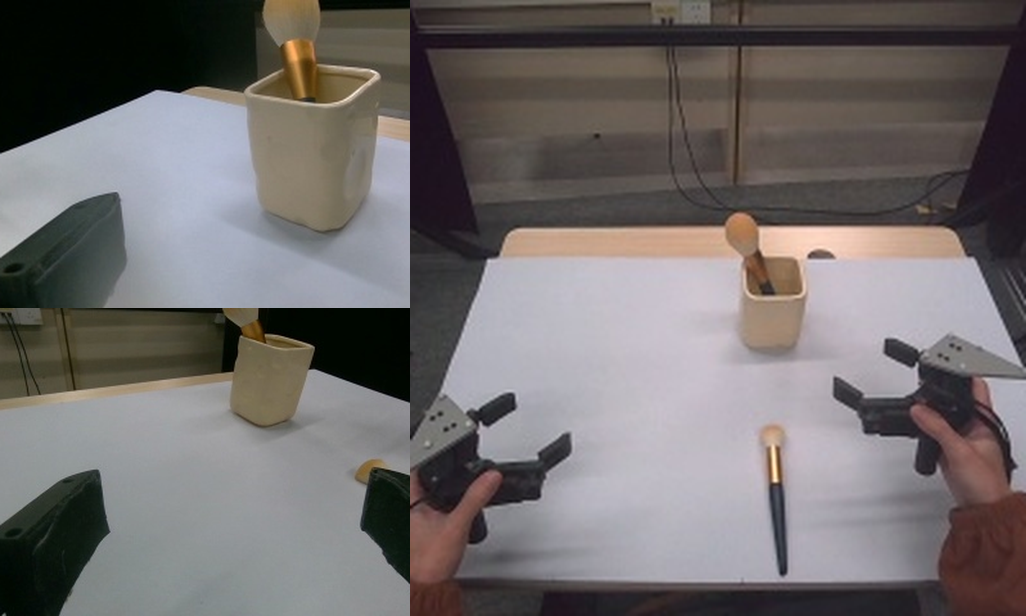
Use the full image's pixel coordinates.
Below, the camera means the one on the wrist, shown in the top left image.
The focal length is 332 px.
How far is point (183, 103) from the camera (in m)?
0.569
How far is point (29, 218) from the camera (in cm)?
33.1
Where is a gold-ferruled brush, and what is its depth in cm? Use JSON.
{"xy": [294, 40], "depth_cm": 25.5}
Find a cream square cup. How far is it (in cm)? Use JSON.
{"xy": [310, 148], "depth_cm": 22.0}
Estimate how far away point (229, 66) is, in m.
1.372
